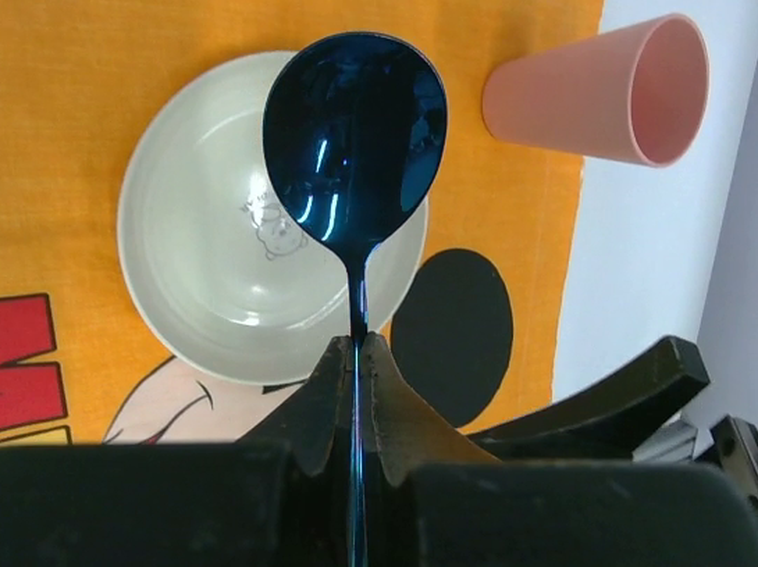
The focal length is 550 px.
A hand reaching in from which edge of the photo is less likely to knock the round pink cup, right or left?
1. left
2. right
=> 1. left
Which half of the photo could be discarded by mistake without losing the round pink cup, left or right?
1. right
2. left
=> 2. left
